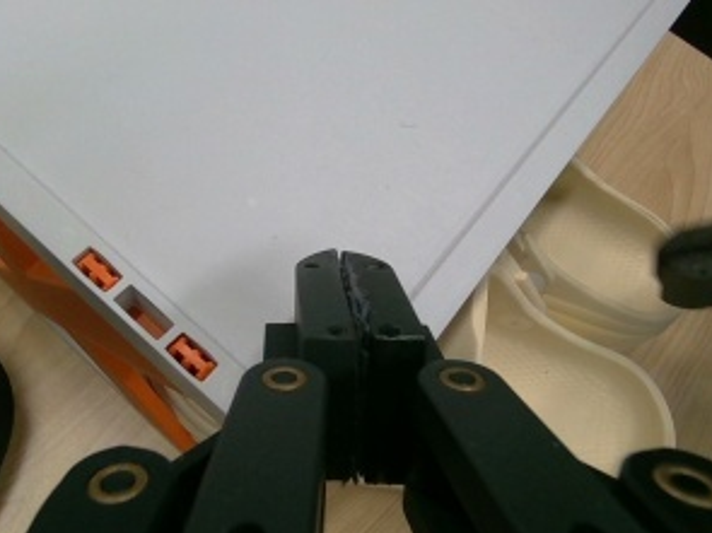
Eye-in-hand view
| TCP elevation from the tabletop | 0.172 metres |
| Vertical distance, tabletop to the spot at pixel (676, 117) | 0.000 metres |
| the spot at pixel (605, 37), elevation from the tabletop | 0.171 metres |
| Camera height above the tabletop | 0.272 metres |
